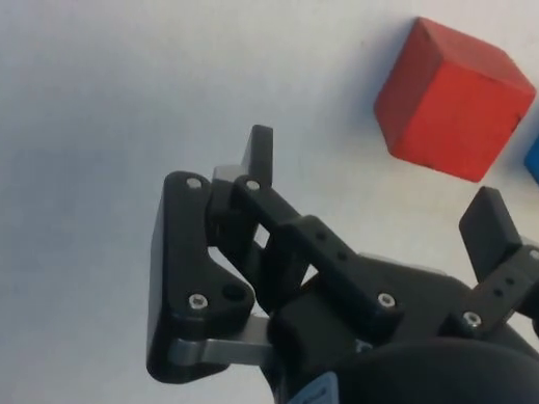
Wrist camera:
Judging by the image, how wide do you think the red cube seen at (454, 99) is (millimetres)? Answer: 66 mm
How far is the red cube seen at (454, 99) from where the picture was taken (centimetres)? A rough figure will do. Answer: 27 cm
